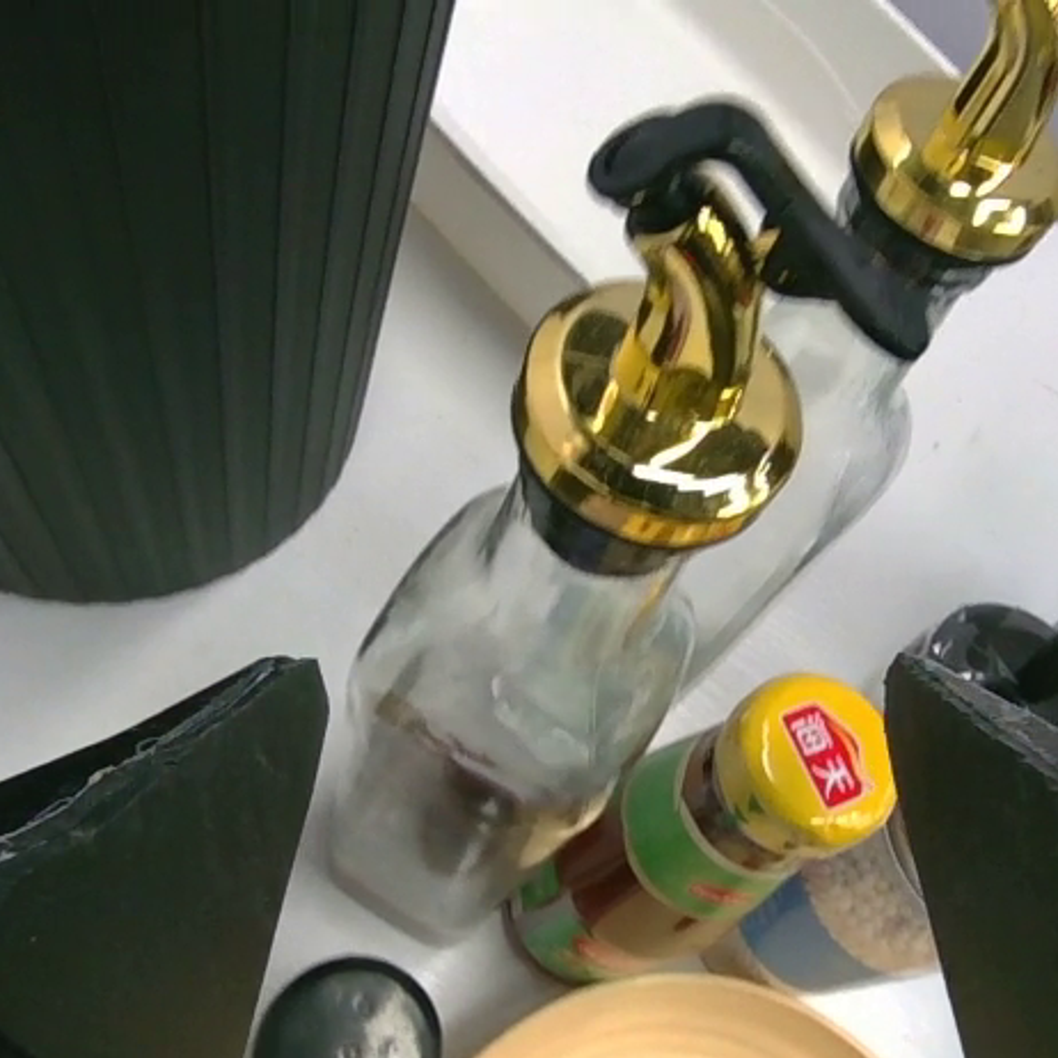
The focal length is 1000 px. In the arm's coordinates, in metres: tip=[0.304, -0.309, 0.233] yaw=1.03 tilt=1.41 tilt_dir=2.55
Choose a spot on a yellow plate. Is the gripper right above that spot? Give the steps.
Yellow plate: at (685, 1036)
Where the gripper would land: (599, 683)
Gap right in the picture: about 0.082 m
Gap up in the picture: about -0.032 m
Picture right, in the arm's axes = (cos(yaw), sin(yaw)) = (cos(1.03), sin(1.03)) = (0.515, 0.857)
Picture up, in the arm's axes = (-sin(yaw), cos(yaw)) = (-0.857, 0.515)
Move = gap right * picture right + gap up * picture up = 0.082 * (0.515, 0.857) + (-0.032) * (-0.857, 0.515) = (0.070, 0.054) m
Goal = tip + move = (0.304, -0.309) + (0.070, 0.054) = (0.374, -0.255) m
Distance to move = sqrt(0.070^2 + 0.054^2) = 0.088 m
Lined up (within 0.02 m)? 0.088 >= 0.02, so no
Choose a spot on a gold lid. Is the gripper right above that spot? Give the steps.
Gold lid: at (658, 429)
Where the gripper would land: (599, 683)
Gap right in the picture: about -0.006 m, after correcting for the viewing angle (in raw pixels, the point is right of the landing spot)
Gap up in the picture: about 0.010 m
Picture right, in the arm's axes = (cos(yaw), sin(yaw)) = (cos(1.03), sin(1.03)) = (0.515, 0.857)
Picture up, in the arm's axes = (-sin(yaw), cos(yaw)) = (-0.857, 0.515)
Move = gap right * picture right + gap up * picture up = -0.006 * (0.515, 0.857) + 0.010 * (-0.857, 0.515) = (-0.012, 0.000) m
Goal = tip + move = (0.304, -0.309) + (-0.012, 0.000) = (0.292, -0.309) m
Distance to move = sqrt((-0.012)^2 + 0.000^2) = 0.012 m
Lined up (within 0.02 m)? 0.012 < 0.02, so yes
